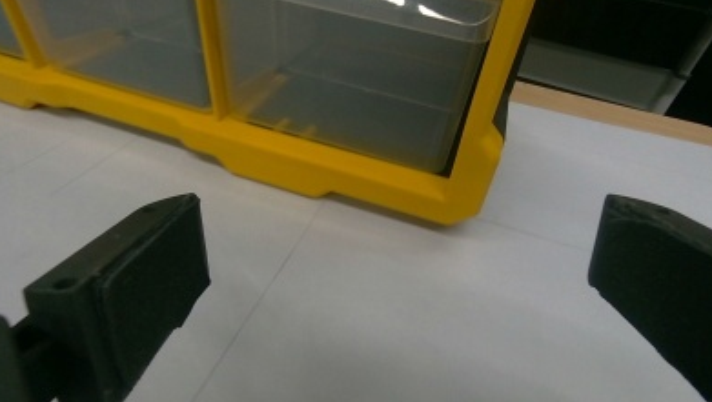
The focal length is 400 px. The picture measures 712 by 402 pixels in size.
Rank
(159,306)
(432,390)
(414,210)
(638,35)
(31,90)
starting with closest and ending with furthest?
1. (159,306)
2. (432,390)
3. (414,210)
4. (31,90)
5. (638,35)

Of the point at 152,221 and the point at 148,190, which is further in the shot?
the point at 148,190

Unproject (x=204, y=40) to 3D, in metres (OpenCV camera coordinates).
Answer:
(-0.067, -0.071, 0.176)

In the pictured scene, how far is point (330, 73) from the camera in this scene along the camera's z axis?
0.170m

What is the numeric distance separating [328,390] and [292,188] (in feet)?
0.332

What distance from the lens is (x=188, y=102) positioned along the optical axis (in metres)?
0.206

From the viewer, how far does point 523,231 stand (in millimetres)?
196

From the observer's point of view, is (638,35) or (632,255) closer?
(632,255)

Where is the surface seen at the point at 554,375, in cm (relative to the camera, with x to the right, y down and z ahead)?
(7.2, 6.4, 14.2)

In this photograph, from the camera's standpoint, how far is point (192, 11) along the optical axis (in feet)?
0.566

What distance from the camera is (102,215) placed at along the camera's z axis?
0.605 feet

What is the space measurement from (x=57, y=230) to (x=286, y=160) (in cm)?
10.4

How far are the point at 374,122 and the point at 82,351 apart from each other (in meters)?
0.141

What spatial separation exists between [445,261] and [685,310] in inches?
4.38

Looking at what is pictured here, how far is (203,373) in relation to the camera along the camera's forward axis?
134 millimetres

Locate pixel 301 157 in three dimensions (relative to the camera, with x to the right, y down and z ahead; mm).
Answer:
(-26, -21, 188)

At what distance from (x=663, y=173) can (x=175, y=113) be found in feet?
0.958

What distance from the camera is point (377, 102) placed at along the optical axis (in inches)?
6.71

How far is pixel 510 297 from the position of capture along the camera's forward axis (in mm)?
166

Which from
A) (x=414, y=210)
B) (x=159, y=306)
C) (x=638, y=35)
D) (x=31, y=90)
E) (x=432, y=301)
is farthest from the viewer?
(x=638, y=35)

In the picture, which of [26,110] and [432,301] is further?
[26,110]

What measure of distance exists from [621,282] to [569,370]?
0.080 m

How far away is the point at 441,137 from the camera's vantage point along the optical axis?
0.170 m
